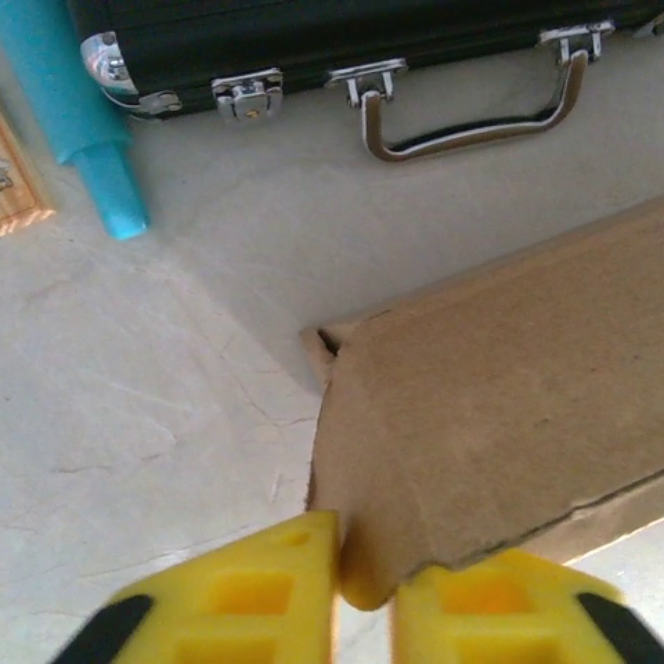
Question: Measure how far the black case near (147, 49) is from the gripper's fingertips.
Answer: 17 cm

Question: What is the forward (approach-axis) distance from the jaw tips to the metal handle near (371, 86)?
Answer: 18 cm

Question: As viewed from the wrist camera, by how much is the metal handle near (371, 86) above or below the gripper's line?
Answer: 7 cm up

